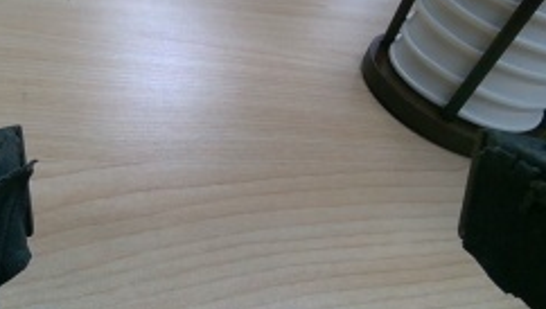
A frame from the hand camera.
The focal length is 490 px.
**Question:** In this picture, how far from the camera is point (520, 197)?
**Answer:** ~0.091 m.

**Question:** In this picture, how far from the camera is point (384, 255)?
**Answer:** ~0.192 m.

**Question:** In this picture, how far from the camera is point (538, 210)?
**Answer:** ~0.087 m.

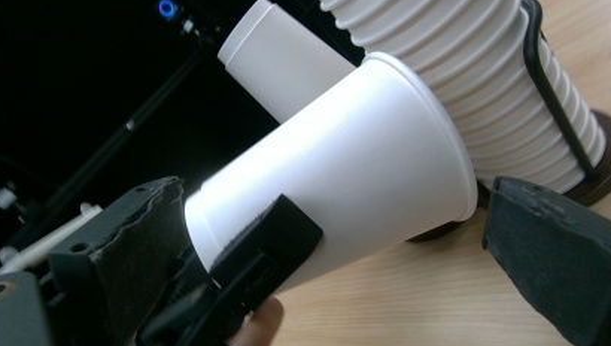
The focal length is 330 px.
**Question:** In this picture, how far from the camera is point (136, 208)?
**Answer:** ~0.073 m.

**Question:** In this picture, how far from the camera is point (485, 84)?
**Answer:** ~0.184 m.

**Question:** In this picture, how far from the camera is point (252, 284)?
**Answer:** ~0.116 m.

